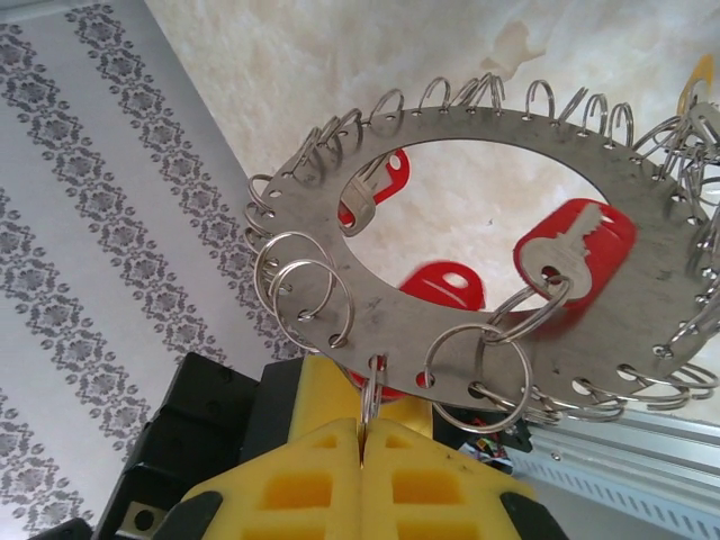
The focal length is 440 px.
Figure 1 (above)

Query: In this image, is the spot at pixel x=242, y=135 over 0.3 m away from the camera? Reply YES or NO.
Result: YES.
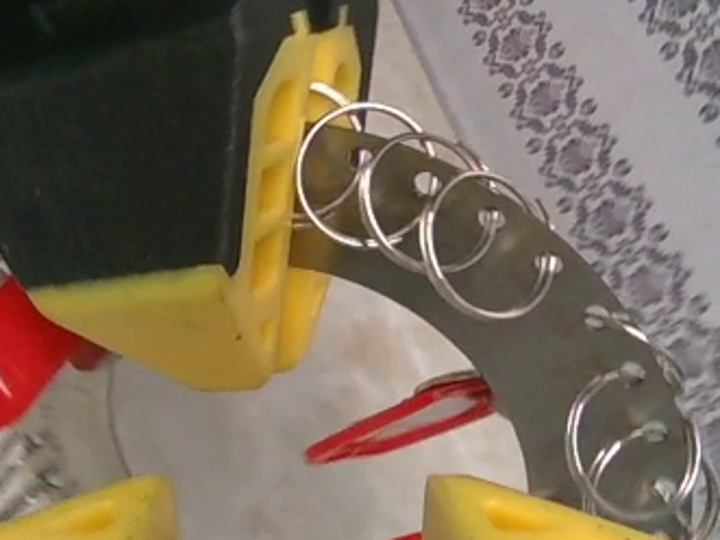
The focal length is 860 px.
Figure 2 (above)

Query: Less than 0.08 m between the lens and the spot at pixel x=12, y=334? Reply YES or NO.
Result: NO.
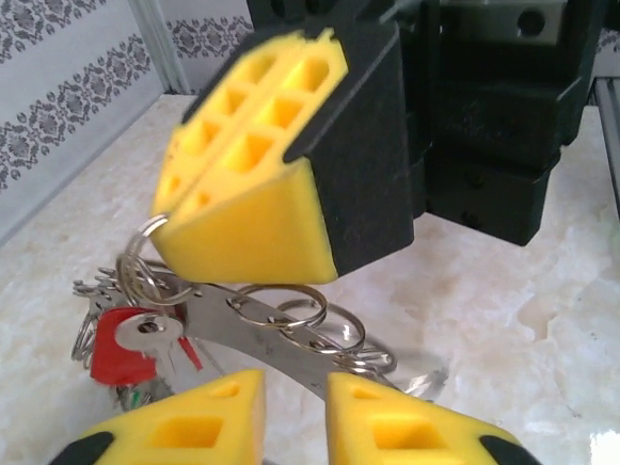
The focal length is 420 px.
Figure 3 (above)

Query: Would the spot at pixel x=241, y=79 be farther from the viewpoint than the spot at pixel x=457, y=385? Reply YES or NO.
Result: NO.
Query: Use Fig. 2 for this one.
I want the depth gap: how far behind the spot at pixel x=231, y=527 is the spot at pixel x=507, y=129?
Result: 0.367 m.
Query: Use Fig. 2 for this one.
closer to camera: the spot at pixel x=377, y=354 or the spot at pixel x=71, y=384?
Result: The spot at pixel x=71, y=384.
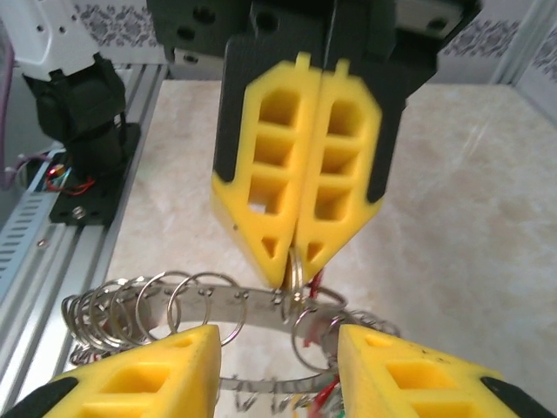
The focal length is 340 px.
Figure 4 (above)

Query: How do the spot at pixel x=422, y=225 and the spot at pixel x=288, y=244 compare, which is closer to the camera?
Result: The spot at pixel x=288, y=244.
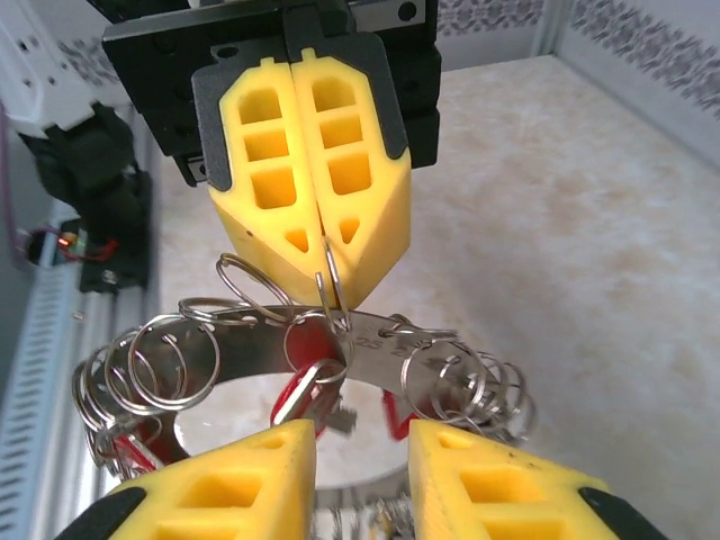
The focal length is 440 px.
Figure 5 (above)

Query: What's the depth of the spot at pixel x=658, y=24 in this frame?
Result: 0.652 m.
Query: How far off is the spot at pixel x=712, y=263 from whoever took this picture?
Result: 0.474 m.
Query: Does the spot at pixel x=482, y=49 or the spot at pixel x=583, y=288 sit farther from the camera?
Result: The spot at pixel x=482, y=49.
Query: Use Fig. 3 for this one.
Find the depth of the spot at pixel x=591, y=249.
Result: 0.404 m.
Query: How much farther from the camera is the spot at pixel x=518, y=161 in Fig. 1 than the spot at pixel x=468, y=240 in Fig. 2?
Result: 0.168 m.
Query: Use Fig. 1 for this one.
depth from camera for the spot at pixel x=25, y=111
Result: 0.638 m.
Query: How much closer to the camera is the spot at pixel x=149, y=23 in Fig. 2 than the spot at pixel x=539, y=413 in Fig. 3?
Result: 0.194 m.
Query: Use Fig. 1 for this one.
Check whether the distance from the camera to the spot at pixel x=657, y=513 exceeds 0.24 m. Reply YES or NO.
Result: YES.
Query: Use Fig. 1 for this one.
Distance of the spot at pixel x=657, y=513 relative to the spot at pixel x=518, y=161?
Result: 0.328 m.
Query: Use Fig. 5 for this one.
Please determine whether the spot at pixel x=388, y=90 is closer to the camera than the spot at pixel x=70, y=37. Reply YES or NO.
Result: YES.
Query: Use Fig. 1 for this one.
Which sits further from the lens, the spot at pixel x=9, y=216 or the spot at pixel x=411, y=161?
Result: The spot at pixel x=9, y=216.
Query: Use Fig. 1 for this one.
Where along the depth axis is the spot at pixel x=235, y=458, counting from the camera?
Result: 0.162 m.
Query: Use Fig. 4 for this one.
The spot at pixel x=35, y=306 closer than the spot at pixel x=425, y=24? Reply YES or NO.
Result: NO.
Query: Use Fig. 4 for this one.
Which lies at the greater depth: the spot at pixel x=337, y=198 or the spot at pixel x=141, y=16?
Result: The spot at pixel x=141, y=16.
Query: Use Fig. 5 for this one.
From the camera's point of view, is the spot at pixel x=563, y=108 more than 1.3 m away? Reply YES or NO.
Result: NO.
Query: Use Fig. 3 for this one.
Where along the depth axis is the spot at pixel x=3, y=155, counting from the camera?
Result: 0.567 m.
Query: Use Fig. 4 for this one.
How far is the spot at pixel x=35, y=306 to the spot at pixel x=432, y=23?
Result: 0.392 m.
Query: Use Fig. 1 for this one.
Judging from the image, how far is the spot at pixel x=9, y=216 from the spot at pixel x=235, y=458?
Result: 0.656 m.
